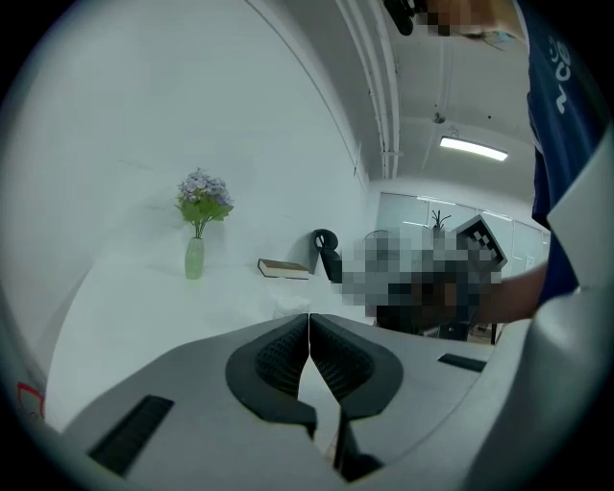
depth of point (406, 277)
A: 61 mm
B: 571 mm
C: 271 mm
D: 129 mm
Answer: D: 129 mm
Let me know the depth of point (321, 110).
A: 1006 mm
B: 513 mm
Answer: A: 1006 mm
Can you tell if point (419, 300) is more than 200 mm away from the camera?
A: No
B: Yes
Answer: A: No
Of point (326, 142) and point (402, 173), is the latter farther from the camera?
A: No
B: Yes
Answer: B: Yes
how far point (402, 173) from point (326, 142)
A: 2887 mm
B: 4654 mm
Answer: A: 2887 mm
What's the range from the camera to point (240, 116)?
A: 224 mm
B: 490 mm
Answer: B: 490 mm
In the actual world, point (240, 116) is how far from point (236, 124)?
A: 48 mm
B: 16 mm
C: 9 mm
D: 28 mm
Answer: A: 48 mm
